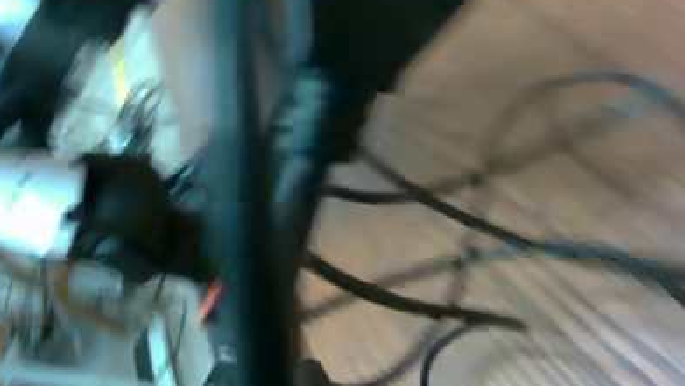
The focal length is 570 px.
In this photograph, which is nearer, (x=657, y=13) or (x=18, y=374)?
(x=657, y=13)

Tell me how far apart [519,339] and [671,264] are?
8.6 centimetres

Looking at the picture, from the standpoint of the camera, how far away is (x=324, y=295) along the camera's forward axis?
440mm

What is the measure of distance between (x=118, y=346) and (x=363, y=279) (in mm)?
1599

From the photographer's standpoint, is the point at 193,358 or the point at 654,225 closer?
the point at 654,225

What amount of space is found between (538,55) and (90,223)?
32.4 cm

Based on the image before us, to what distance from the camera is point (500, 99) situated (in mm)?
392

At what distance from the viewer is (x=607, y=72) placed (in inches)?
13.73

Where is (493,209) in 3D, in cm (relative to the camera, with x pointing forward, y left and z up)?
(36.9, -9.4, -1.0)

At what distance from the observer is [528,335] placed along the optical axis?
329 mm

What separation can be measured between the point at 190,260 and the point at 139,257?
0.177ft

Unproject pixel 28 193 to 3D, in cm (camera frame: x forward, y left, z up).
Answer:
(36.8, 21.4, -0.1)

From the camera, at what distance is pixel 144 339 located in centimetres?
172.8

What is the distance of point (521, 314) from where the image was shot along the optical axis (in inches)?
13.21

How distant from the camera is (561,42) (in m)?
0.38

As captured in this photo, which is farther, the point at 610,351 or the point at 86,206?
the point at 86,206

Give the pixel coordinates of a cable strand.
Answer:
(386, 293)

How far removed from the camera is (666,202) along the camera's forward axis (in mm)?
305
